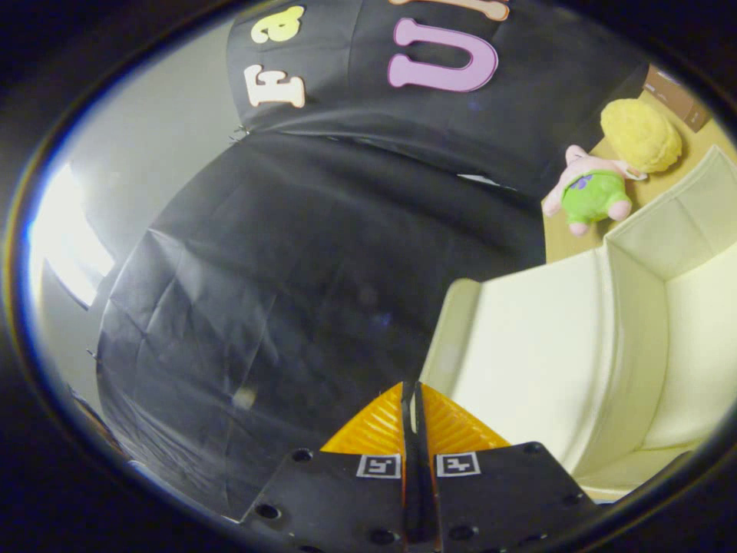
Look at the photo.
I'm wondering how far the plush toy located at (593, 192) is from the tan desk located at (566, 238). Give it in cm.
21.9 centimeters.
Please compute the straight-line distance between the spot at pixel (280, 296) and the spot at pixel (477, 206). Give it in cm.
70.3 centimeters.
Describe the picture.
A fisheye view shows a gripper with orange fingers in front of a black sheet with colourful letters, with a cream fabric container and soft toys on the right.
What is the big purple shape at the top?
It is a letter U.
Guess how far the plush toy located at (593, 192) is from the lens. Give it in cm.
27.7 centimeters.
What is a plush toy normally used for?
Playing and cuddling
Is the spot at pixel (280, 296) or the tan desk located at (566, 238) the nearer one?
The tan desk located at (566, 238).
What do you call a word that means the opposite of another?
An antonym
